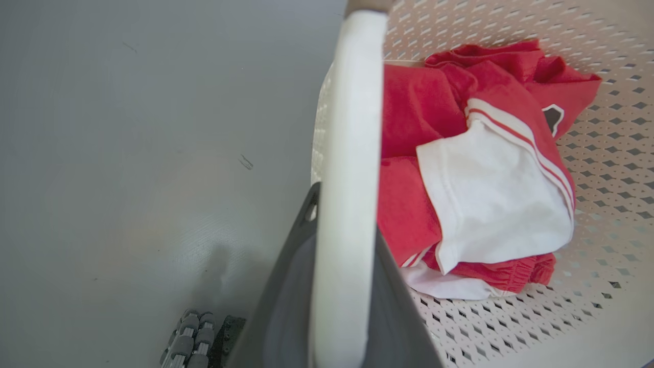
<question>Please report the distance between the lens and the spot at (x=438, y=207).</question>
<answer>roughly 139mm</answer>
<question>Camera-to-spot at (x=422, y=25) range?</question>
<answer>roughly 144mm</answer>
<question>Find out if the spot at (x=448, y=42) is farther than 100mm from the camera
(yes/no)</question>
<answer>yes</answer>
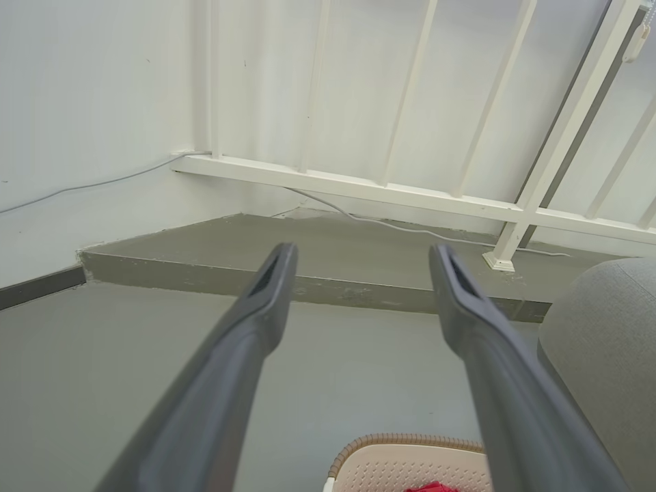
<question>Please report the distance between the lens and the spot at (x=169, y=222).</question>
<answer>roughly 797mm</answer>
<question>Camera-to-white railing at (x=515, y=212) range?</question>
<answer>roughly 814mm</answer>
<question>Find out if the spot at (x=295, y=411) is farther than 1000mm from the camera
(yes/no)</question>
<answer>no</answer>
